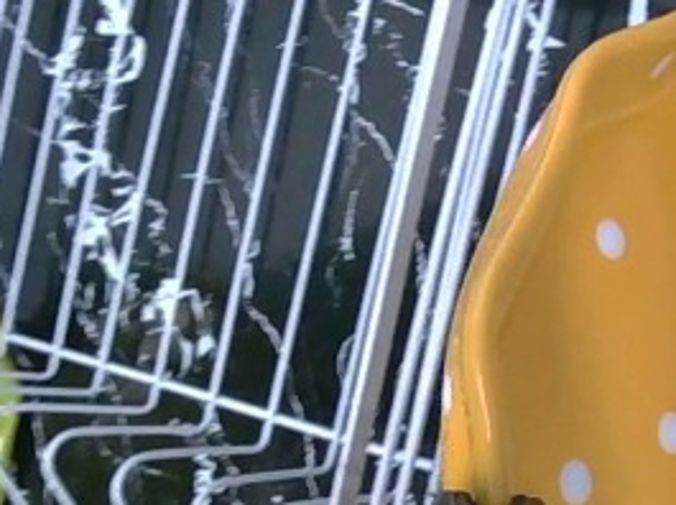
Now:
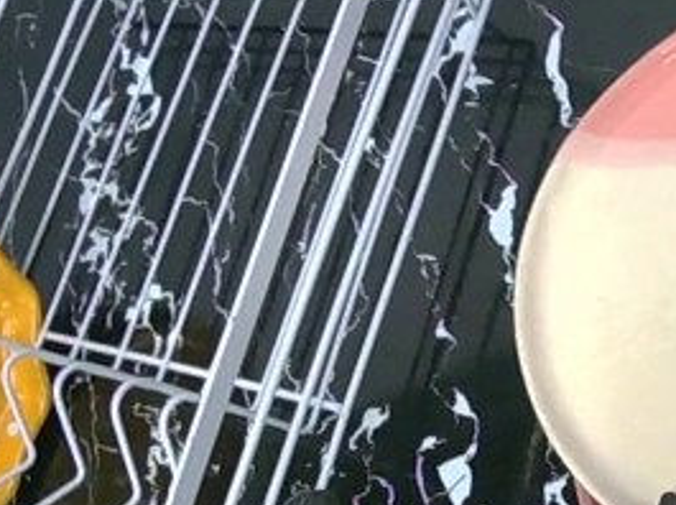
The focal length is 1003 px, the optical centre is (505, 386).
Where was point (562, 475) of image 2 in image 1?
out of view
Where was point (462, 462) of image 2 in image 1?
out of view
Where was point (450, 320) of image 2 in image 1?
hidden
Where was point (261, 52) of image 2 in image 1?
out of view
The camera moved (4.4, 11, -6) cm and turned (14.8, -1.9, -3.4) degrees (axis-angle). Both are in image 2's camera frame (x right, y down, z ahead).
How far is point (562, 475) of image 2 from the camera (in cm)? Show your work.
Match in image 1: out of view, so can't triangulate
Depth ~ 37.3 cm
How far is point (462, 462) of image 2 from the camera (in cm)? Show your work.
Match in image 1: out of view, so can't triangulate
Depth ~ 39.2 cm
